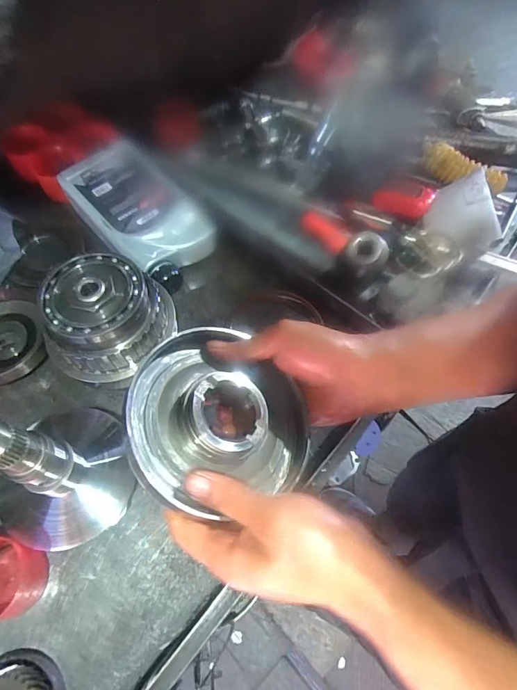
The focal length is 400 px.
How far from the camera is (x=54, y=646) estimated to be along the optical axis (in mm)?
350

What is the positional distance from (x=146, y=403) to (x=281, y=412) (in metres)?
0.154

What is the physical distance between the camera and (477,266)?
578 mm

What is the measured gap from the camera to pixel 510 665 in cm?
22.0

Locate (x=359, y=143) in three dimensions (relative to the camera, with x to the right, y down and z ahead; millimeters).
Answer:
(168, -334, 667)

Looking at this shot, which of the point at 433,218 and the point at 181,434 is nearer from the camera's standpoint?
the point at 181,434

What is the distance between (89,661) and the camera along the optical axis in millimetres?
344

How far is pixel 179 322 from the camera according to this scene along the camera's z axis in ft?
1.655

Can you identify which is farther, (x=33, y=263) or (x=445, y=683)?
(x=33, y=263)

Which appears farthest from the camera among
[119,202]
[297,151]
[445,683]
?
[297,151]

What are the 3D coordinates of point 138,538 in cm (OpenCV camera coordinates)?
(-11.6, 18.7, 38.9)

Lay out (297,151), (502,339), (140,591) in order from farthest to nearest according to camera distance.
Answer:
1. (297,151)
2. (140,591)
3. (502,339)

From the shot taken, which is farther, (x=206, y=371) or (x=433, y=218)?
(x=433, y=218)

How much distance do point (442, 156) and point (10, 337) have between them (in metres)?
0.678

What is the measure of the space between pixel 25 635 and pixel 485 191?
2.369 ft

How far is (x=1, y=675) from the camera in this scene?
318 mm

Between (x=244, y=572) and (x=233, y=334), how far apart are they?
0.166 m

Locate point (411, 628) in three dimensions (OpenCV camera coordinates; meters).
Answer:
(0.083, 0.153, 0.217)

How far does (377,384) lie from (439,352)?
0.055 metres

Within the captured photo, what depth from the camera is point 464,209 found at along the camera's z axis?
0.553m

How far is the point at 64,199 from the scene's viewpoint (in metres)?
0.600

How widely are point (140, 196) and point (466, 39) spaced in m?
0.789

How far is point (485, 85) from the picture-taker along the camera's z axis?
797 millimetres
